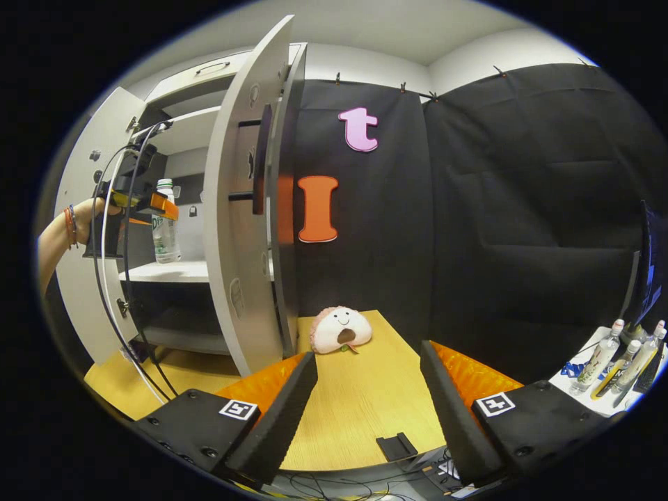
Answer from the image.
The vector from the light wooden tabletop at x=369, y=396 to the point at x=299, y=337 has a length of 15.9 inches.
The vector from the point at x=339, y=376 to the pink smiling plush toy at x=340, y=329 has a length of 7.4 inches.
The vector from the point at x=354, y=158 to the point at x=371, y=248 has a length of 18.6 inches.
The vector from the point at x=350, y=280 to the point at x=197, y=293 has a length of 26.9 inches.
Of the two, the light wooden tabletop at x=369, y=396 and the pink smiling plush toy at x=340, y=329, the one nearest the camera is the light wooden tabletop.
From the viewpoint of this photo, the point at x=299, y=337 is 31.5 inches away.
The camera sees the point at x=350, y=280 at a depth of 39.0 inches.
